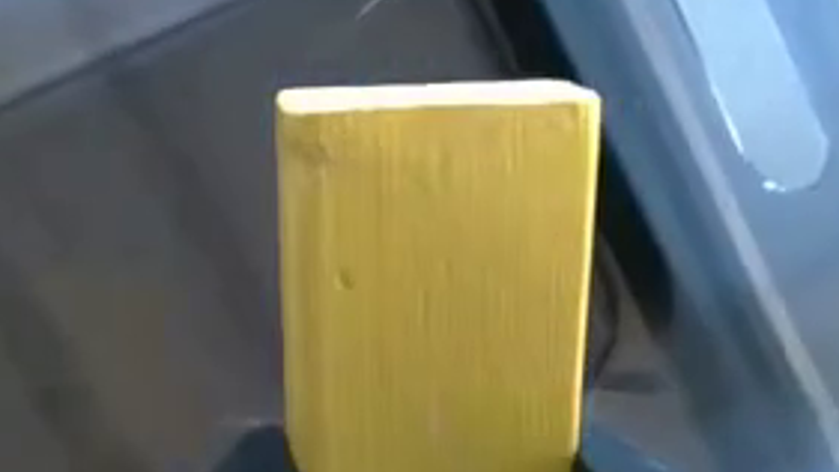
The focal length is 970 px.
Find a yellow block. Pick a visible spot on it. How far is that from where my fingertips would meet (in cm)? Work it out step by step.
Where the fingertips would meet: pixel (420, 470), depth ≈ 10.9 cm
Yellow block: pixel (437, 171), depth ≈ 8.9 cm
Ahead = object depth − fingertip depth = 8.9 − 10.9 = -2.0 cm
Right of the fingertips ≈ 0.0 cm
Down from the fingertips ≈ -3.1 cm
Total distance = √(ahead² + right² + down²) = √((-2.0)² + 0.0² + (-3.1)²) = 3.7 cm
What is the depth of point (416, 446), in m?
0.095
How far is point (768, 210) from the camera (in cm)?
20.6
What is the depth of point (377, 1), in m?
0.228
